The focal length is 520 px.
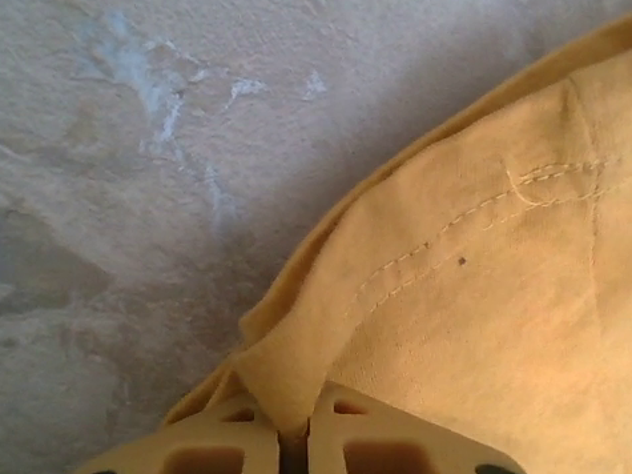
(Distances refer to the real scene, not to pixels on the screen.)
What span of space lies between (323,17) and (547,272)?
0.247 ft

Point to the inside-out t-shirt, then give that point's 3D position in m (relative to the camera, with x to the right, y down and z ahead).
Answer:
(504, 302), at (0.041, 0.014, 0.115)

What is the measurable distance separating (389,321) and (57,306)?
0.192 ft

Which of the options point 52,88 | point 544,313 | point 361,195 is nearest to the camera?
point 52,88

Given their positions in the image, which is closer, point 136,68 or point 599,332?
point 136,68

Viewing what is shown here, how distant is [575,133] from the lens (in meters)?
0.104

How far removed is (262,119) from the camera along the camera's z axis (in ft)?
0.258

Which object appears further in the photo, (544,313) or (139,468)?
(544,313)

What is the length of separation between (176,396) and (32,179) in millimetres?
42

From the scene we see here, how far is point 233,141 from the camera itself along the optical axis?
0.077 meters

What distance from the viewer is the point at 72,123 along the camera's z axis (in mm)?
65

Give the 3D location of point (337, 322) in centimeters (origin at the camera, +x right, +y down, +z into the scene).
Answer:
(0.3, 1.4, 8.7)

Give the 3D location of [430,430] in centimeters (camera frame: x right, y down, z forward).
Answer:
(1.6, 2.7, 7.5)

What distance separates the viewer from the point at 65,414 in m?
0.077

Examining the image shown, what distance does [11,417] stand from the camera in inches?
2.86

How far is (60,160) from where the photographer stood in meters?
0.066

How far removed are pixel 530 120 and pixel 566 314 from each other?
0.168 feet

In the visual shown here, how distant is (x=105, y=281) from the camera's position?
0.242ft
